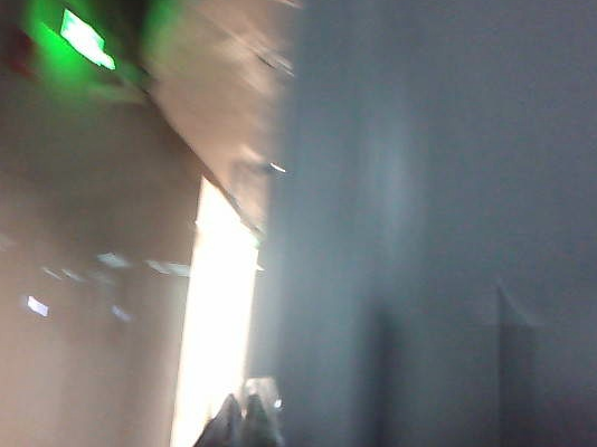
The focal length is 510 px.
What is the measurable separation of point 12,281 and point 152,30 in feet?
3.427

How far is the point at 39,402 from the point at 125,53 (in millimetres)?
1307

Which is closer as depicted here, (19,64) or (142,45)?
(19,64)

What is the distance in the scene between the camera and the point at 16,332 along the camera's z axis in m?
1.600

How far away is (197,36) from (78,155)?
2.009ft

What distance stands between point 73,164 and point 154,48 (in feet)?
1.911

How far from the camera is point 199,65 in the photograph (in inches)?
78.86

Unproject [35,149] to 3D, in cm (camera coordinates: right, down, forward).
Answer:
(-82.6, -23.4, 158.4)

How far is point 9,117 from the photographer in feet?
4.826

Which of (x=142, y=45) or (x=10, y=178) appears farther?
(x=142, y=45)

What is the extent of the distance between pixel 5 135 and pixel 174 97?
870mm

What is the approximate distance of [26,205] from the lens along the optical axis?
1.579m

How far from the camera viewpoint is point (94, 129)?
1.845m

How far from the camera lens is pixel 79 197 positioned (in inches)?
71.60

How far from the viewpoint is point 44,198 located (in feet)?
5.396

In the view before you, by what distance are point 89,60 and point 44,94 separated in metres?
0.258

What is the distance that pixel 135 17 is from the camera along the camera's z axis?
1965 millimetres

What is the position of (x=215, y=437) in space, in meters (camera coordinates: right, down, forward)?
(-0.014, 0.035, 0.085)

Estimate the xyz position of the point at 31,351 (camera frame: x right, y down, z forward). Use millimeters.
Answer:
(-872, 418, 1675)

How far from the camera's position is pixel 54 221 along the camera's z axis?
5.597 ft
